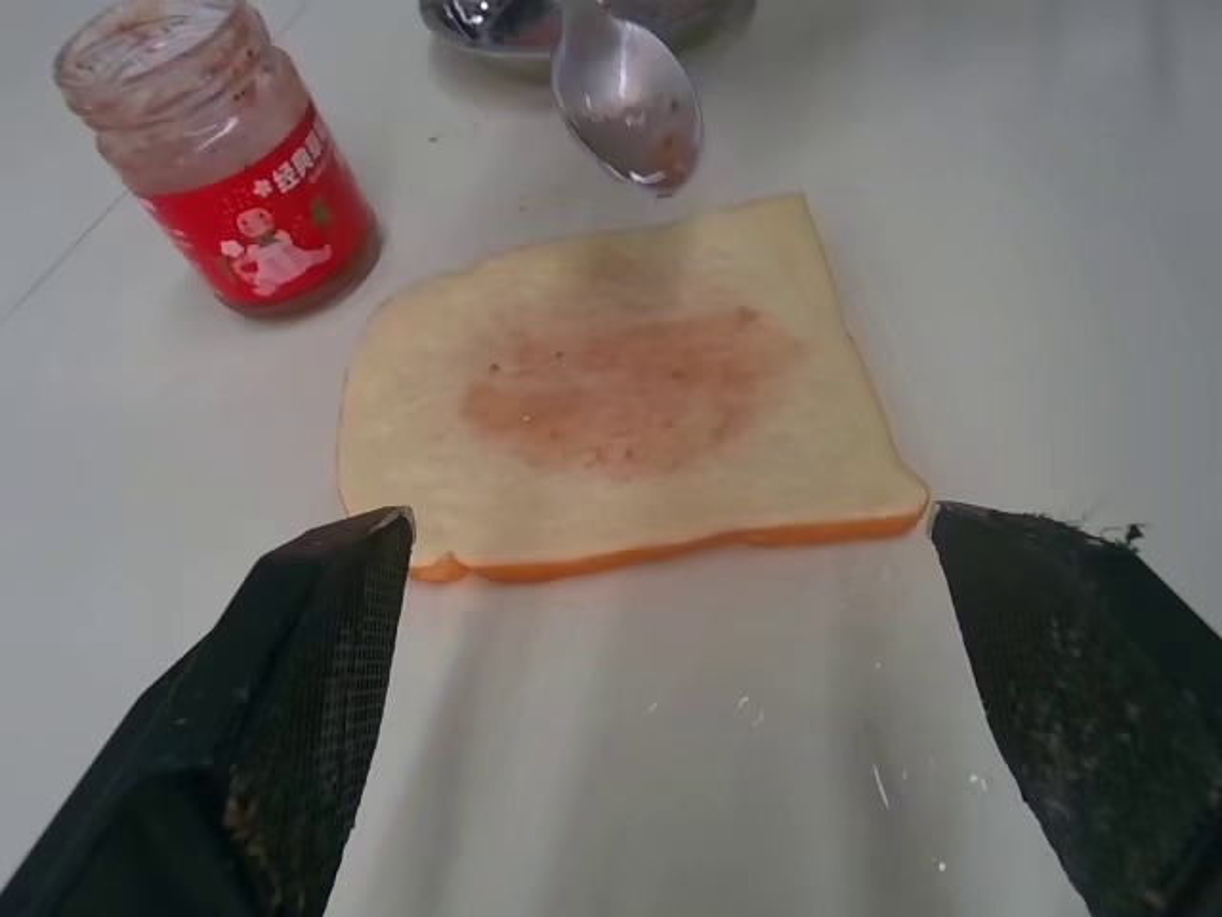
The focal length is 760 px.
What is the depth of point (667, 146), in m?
0.162
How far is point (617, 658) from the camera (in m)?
0.161
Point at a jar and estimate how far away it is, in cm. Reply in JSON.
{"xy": [201, 113], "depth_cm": 18.9}
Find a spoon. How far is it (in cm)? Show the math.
Position in the image: (625, 96)
Endpoints: (576, 139), (667, 48)
Size in pixels = sqrt((667 - 576)^2 + (139 - 48)^2) = 129 px
Real size ≈ 2.7 cm
Depth = focal length * real size / size in pixels = 760 * 2.7 / 129 = 15.9 cm
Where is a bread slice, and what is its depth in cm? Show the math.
Position in the image: (596, 402)
Endpoints: (338, 463), (859, 361)
Size in pixels = sqrt((859 - 338)^2 + (463 - 361)^2) = 531 px
Real size ≈ 13.2 cm
Depth = focal length * real size / size in pixels = 760 * 13.2 / 531 = 18.9 cm
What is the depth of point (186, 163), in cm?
19.5
